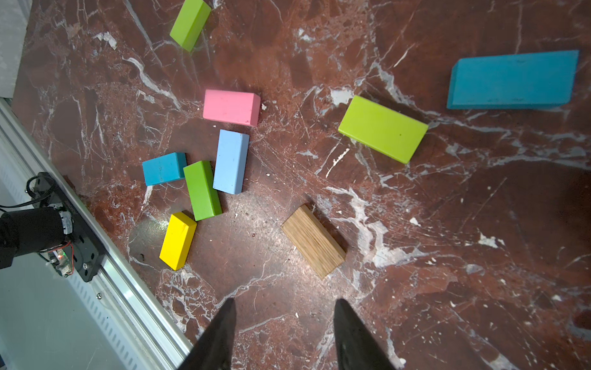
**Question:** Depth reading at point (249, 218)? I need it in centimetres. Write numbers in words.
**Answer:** Twenty-four centimetres.

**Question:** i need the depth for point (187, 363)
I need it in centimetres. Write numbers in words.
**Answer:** Six centimetres.

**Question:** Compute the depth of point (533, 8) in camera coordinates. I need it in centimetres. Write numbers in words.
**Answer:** Sixteen centimetres.

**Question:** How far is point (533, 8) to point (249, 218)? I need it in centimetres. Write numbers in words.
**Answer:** Twenty-seven centimetres.

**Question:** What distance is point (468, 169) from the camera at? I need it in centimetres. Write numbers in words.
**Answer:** Seventeen centimetres.

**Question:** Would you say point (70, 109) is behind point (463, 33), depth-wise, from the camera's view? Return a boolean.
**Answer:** True

